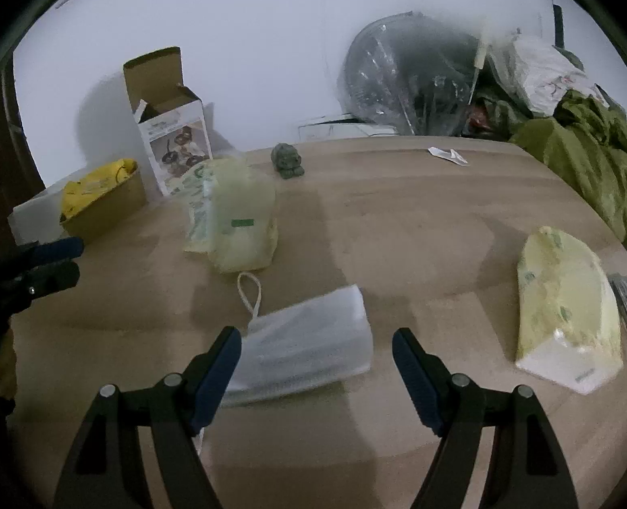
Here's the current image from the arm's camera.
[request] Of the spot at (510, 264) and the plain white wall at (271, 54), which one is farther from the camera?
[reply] the plain white wall at (271, 54)
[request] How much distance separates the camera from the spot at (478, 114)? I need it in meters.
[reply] about 0.525 meters
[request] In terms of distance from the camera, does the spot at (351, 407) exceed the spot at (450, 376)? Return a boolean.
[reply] true
